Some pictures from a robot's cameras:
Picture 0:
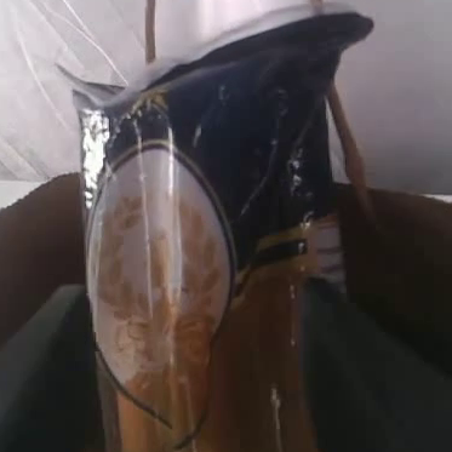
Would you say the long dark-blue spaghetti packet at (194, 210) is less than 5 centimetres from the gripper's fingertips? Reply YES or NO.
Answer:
YES
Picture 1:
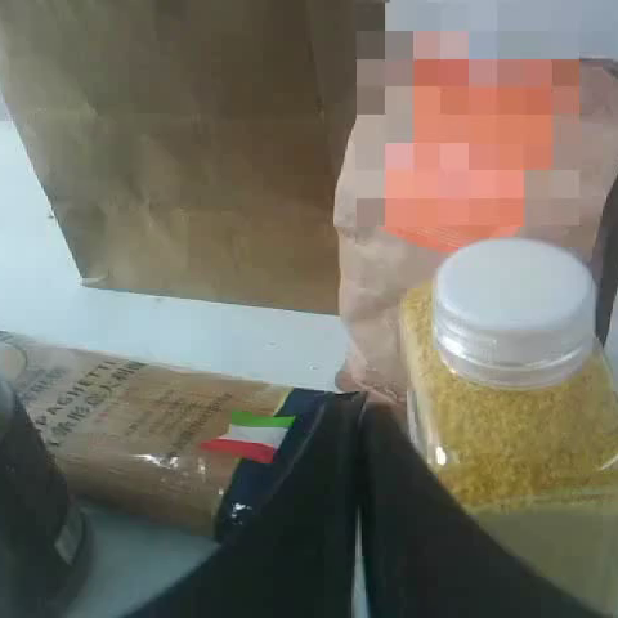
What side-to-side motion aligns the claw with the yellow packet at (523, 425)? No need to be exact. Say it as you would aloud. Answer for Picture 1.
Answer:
right by four centimetres
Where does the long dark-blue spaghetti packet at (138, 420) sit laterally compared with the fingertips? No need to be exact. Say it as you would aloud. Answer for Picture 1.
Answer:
left by twelve centimetres
